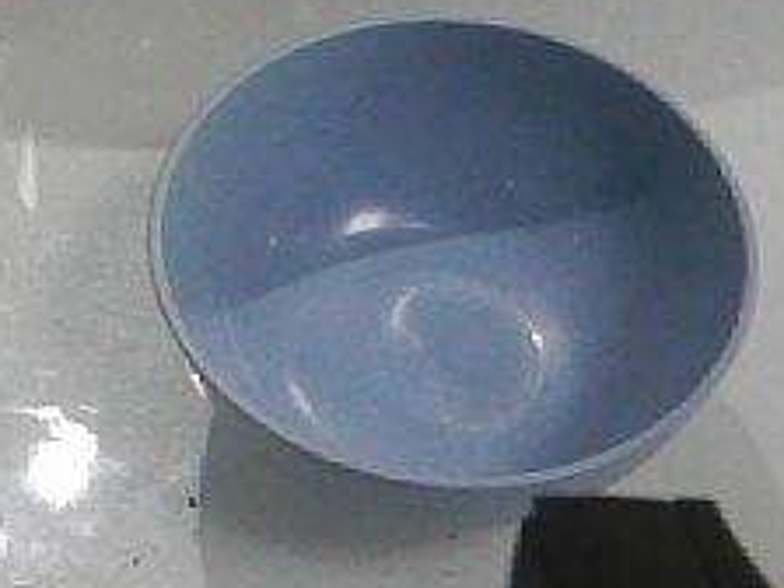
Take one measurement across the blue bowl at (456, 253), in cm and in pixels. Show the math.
Real size: about 13.3 cm
Edges: (155, 255), (750, 255)
Size in the image = 750 - 155 = 595 px
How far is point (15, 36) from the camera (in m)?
0.510
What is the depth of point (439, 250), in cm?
44.0
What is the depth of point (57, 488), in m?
0.412
